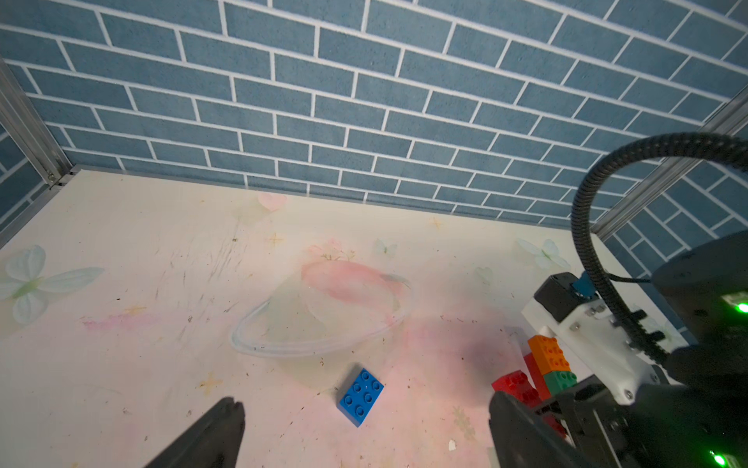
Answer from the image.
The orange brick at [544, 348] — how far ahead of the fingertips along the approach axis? It's 20.7cm.
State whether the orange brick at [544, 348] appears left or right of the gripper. Pretty sure it's right.
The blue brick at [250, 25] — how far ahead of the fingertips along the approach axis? Approx. 37.8cm.
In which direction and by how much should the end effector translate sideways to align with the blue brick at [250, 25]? That's 15.3cm left.
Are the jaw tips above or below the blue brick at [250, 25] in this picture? In the picture, the jaw tips are below the blue brick at [250, 25].
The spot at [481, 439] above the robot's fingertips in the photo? No.
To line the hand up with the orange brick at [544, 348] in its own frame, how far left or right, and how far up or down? Shift 25.0cm right and 19.2cm down.
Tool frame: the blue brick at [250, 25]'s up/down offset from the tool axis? Moving 18.1cm up aligns it.
